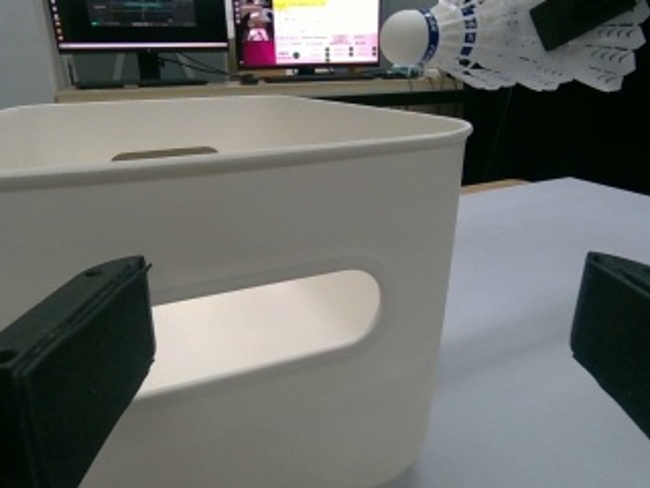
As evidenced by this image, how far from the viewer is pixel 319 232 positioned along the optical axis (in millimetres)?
123

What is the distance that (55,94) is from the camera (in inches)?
47.43

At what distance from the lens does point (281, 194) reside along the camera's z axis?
114 mm

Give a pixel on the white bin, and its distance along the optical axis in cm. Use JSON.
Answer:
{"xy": [291, 204], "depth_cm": 11.7}

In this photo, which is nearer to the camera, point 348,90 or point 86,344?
point 86,344

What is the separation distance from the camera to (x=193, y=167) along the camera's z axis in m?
0.102

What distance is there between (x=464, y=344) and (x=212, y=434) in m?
0.197

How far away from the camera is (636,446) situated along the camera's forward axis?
207 millimetres

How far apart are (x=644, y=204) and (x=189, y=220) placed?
62.2cm

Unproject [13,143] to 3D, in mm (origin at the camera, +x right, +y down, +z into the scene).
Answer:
(-185, -60, 255)

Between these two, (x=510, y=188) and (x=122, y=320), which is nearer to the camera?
(x=122, y=320)

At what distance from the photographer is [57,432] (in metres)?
0.057

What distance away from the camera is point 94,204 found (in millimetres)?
97

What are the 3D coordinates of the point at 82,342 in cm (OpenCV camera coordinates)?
(-3.5, 1.4, 6.2)

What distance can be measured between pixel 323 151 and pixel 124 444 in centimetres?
9.7

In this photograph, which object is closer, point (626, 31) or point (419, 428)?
point (419, 428)

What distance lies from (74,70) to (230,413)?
2.215m

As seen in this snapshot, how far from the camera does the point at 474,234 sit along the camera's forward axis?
1.537 feet
